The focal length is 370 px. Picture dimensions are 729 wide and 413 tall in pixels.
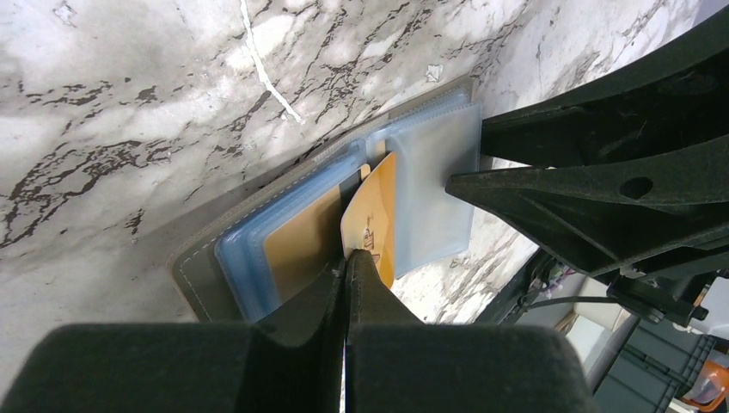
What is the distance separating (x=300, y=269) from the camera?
0.14 metres

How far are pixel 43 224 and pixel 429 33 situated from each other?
14.4 cm

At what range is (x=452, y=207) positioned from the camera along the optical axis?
0.687ft

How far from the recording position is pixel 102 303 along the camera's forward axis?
109mm

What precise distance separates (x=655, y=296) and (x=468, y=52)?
0.36 meters

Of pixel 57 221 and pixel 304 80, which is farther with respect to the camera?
pixel 304 80

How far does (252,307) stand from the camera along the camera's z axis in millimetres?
135

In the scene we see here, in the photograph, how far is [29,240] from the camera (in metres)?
0.09

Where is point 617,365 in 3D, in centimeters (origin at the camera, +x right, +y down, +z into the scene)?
(150.0, 92.4, 221.5)

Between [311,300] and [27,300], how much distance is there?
7.4 centimetres

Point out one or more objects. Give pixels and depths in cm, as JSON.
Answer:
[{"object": "open card holder", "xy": [193, 272], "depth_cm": 11.6}, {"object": "gold VIP card", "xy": [374, 206], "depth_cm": 16.1}]

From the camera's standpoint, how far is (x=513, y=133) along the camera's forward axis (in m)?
0.18

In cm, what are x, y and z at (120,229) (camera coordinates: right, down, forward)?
(-6.9, 0.5, 10.3)

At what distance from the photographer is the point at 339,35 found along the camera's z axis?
0.409 feet

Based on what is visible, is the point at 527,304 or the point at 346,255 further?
the point at 527,304

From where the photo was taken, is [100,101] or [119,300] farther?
[119,300]

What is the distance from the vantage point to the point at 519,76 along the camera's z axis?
8.65 inches

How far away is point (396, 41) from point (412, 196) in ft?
0.24
